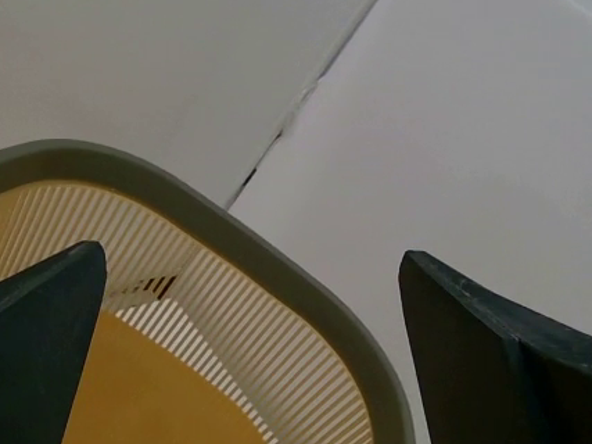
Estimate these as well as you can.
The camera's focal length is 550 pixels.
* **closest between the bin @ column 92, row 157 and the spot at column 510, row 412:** spot at column 510, row 412
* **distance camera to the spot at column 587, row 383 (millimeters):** 65
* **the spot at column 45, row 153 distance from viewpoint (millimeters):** 267
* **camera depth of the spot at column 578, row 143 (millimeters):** 483
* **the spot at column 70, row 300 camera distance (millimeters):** 126
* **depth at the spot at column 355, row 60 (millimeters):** 601
